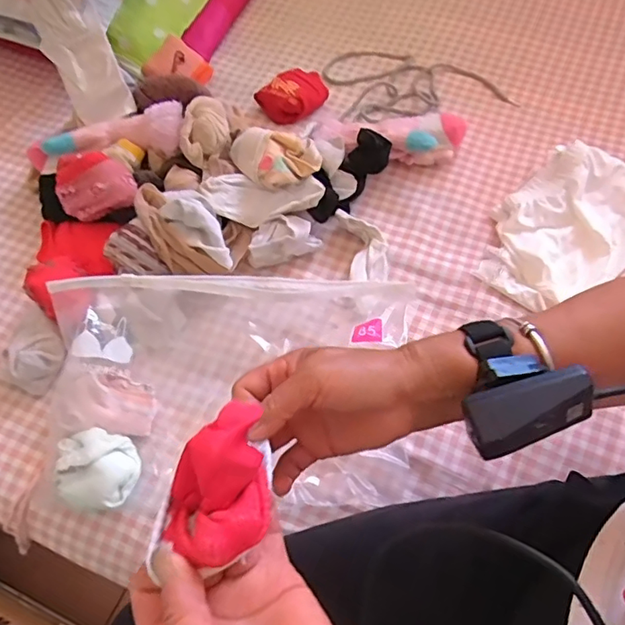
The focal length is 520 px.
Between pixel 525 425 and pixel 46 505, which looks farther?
pixel 46 505

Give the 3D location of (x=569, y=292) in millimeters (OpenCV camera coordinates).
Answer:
(279, -22, 568)

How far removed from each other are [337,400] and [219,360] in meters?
0.267

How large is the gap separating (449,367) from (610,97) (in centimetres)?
71.0

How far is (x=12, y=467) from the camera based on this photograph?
51.7cm

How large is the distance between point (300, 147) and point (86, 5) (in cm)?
33.8

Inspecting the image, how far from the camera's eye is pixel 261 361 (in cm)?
55.1

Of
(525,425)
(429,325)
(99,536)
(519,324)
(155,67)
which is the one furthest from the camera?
(155,67)

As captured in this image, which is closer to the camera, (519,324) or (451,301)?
(519,324)

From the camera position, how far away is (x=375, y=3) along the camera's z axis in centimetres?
84.6

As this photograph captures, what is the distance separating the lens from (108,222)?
23.79 inches

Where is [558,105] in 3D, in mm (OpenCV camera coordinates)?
(394, -332, 838)

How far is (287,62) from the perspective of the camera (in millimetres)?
792

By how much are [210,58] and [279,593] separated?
717 mm

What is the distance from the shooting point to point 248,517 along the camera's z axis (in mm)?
250

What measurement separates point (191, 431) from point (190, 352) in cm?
8.9

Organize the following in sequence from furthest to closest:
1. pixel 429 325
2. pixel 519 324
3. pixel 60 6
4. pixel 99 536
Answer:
pixel 60 6 → pixel 429 325 → pixel 99 536 → pixel 519 324

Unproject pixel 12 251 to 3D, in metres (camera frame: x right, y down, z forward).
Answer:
(-0.362, -0.074, 0.631)

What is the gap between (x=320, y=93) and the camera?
0.719 meters

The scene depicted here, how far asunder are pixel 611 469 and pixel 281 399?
384mm

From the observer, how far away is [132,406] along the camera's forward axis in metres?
0.509

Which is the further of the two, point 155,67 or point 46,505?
point 155,67

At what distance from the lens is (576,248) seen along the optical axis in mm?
599
